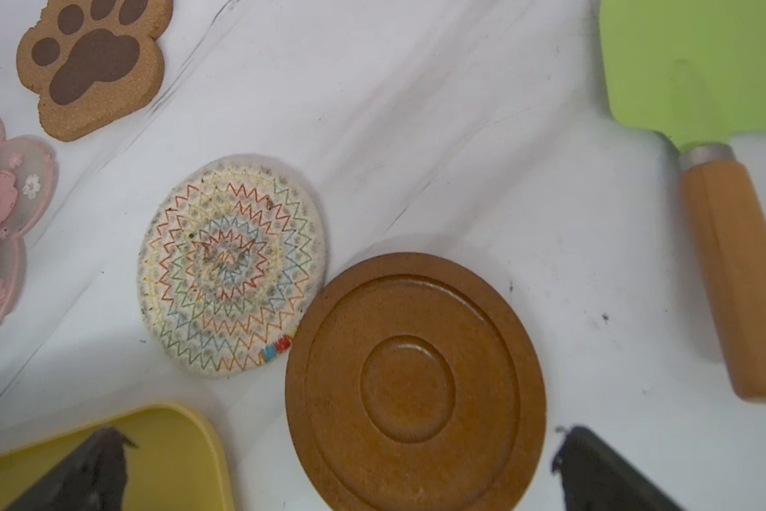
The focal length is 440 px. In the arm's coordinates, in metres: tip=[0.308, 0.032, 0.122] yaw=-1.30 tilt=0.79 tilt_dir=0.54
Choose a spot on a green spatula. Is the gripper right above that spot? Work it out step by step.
Green spatula: at (699, 77)
Spot straight below the gripper: (397, 395)
Offset right in the picture: about 0.138 m
Offset up in the picture: about 0.123 m
Picture right, in the arm's axes = (cos(yaw), sin(yaw)) = (cos(-1.30), sin(-1.30)) = (0.267, -0.964)
Picture up, in the arm's axes = (-sin(yaw), cos(yaw)) = (0.964, 0.267)
Move = offset right * picture right + offset up * picture up = 0.138 * (0.267, -0.964) + 0.123 * (0.964, 0.267) = (0.155, -0.100) m
Goal = tip + move = (0.308, 0.032) + (0.155, -0.100) = (0.463, -0.068) m
Length of the move = sqrt(0.155^2 + (-0.100)^2) = 0.184 m
Lined up (within 0.02 m)? 0.184 >= 0.02, so no
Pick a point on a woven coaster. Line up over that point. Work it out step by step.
Woven coaster: at (232, 259)
Spot straight below the gripper: (397, 395)
Offset right in the picture: about -0.082 m
Offset up in the picture: about 0.060 m
Picture right, in the arm's axes = (cos(yaw), sin(yaw)) = (cos(-1.30), sin(-1.30)) = (0.267, -0.964)
Picture up, in the arm's axes = (-sin(yaw), cos(yaw)) = (0.964, 0.267)
Move = offset right * picture right + offset up * picture up = -0.082 * (0.267, -0.964) + 0.060 * (0.964, 0.267) = (0.036, 0.095) m
Goal = tip + move = (0.308, 0.032) + (0.036, 0.095) = (0.344, 0.127) m
Length of the move = sqrt(0.036^2 + 0.095^2) = 0.102 m
Lined up already (within 0.02 m)? 0.102 >= 0.02, so no
